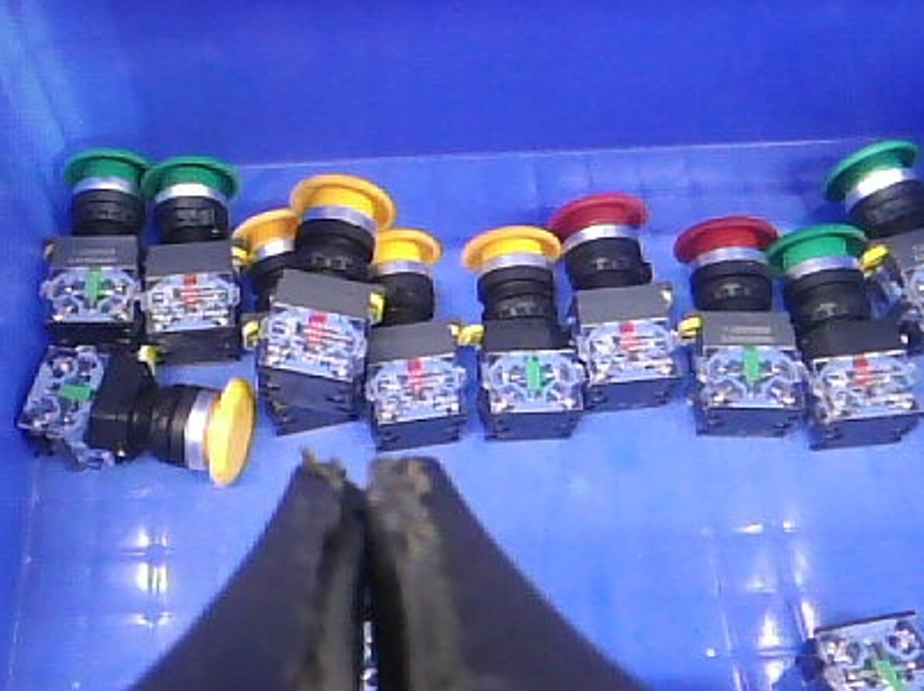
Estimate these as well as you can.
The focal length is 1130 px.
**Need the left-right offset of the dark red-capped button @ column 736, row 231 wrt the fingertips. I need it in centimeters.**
14.3 cm right

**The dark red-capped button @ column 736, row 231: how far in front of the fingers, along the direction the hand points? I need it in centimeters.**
30.3 cm

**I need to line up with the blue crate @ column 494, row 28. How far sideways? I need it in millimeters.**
53 mm right

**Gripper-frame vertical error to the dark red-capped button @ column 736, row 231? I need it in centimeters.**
5.9 cm down

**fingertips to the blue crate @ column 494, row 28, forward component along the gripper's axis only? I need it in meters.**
0.325 m

